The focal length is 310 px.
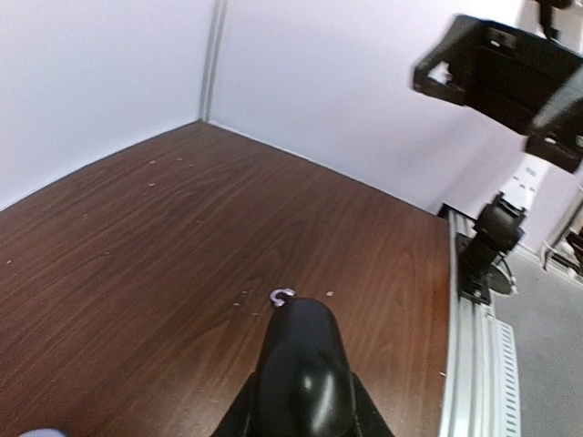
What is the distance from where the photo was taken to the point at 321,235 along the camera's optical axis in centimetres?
49.8

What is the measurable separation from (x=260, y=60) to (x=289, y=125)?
191mm

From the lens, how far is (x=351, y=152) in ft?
2.41

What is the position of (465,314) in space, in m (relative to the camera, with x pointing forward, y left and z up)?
(0.422, -0.263, -0.137)

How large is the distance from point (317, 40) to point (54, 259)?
683mm

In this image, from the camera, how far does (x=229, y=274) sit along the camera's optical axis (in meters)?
0.39

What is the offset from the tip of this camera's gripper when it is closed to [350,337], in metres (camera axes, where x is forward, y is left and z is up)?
(0.257, -0.060, -0.079)

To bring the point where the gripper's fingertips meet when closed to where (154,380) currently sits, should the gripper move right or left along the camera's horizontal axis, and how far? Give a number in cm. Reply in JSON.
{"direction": "left", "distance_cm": 14.2}

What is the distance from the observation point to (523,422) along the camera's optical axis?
10.72 inches

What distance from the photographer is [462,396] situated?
303 mm

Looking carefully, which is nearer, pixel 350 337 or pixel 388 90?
pixel 350 337

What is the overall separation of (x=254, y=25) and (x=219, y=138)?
1.026ft

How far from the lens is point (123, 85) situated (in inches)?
20.98

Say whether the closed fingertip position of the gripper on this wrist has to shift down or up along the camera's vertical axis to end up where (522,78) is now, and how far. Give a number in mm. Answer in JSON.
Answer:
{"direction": "up", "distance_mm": 151}

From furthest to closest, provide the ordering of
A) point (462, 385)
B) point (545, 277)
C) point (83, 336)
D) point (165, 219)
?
point (545, 277) → point (165, 219) → point (462, 385) → point (83, 336)

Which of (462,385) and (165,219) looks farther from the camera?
(165,219)

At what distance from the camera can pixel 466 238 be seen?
0.60 m

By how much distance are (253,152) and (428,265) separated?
451mm

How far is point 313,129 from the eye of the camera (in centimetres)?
74.3

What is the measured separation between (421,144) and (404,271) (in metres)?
0.34

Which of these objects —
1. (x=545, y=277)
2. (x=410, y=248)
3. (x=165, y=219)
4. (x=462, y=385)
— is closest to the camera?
(x=462, y=385)

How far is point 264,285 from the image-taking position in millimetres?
385

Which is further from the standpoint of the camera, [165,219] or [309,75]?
[309,75]

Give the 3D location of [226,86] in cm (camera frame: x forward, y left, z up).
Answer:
(77.8, 20.4, 39.4)

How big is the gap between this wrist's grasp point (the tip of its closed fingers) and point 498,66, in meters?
0.22

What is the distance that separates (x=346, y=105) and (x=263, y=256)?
447mm

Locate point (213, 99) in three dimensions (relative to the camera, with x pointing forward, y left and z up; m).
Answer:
(0.815, 0.250, 0.374)
